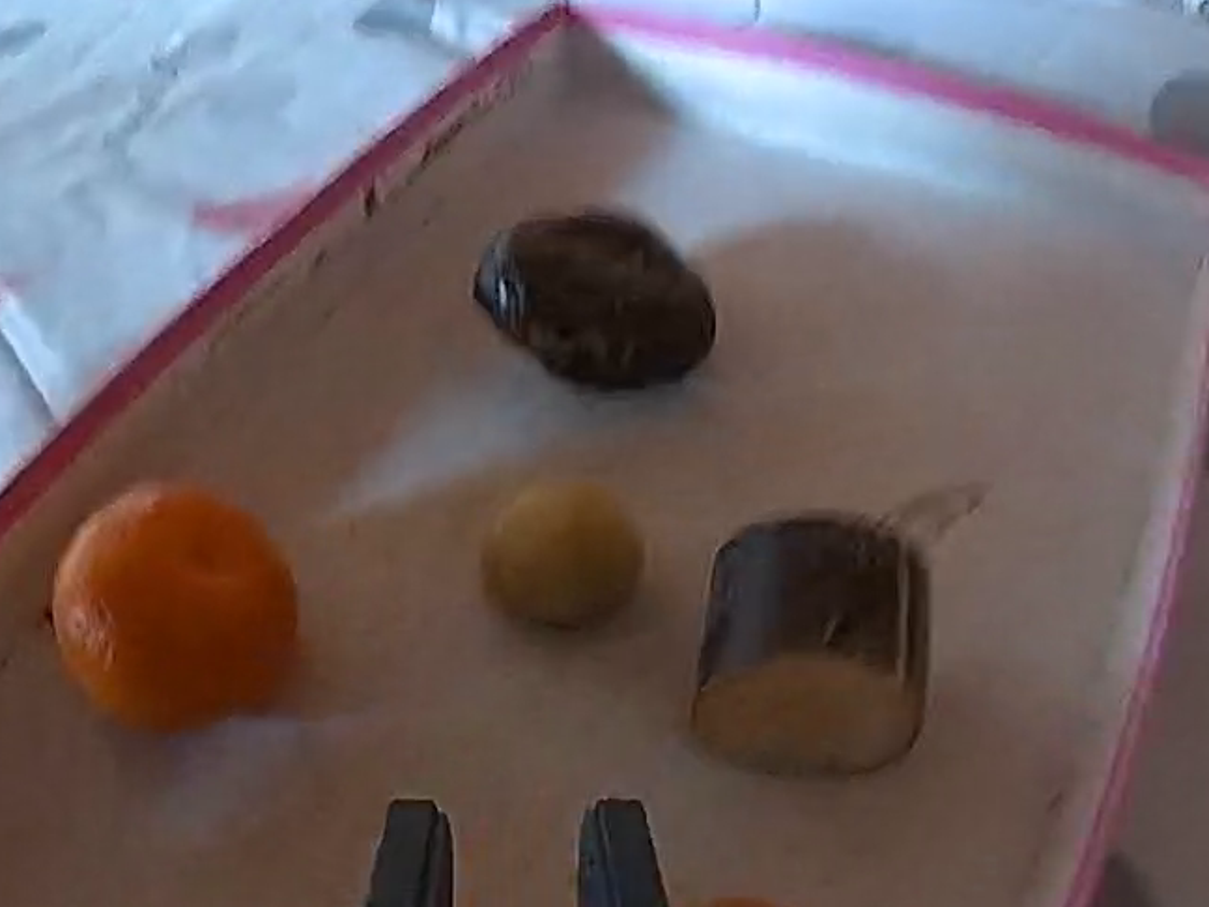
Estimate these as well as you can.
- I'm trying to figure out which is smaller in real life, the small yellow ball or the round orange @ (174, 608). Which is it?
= small yellow ball
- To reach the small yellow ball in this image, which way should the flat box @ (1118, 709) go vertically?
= up
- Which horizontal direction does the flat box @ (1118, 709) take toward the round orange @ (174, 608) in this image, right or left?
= left
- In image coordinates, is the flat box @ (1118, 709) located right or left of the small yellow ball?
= right
